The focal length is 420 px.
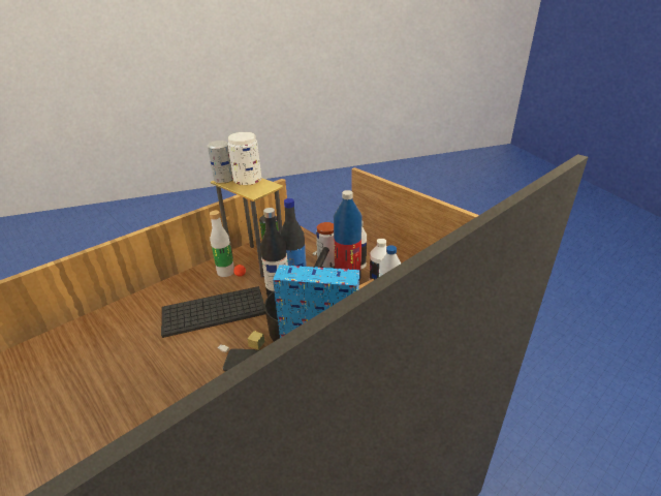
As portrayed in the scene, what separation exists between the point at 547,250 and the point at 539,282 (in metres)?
0.092

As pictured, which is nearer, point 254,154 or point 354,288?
point 354,288

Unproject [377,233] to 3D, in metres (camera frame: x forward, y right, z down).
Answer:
(1.906, 0.211, -0.067)

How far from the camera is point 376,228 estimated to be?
6.234ft

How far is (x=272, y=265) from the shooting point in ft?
4.111

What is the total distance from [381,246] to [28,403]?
1.010 m

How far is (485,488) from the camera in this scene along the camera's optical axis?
60.27 inches

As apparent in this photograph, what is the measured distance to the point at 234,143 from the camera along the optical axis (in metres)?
1.267

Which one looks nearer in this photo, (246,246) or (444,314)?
(444,314)

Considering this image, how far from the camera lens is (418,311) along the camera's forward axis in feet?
1.949

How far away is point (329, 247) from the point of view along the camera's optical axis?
1422 mm

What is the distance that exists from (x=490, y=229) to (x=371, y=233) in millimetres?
1290

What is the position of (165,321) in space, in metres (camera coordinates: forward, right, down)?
(1.237, -0.480, 0.215)

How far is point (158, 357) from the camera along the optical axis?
1.146 meters

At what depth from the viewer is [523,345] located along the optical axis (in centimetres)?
108.6

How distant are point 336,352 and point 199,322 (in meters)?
0.840

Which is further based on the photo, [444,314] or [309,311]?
[309,311]
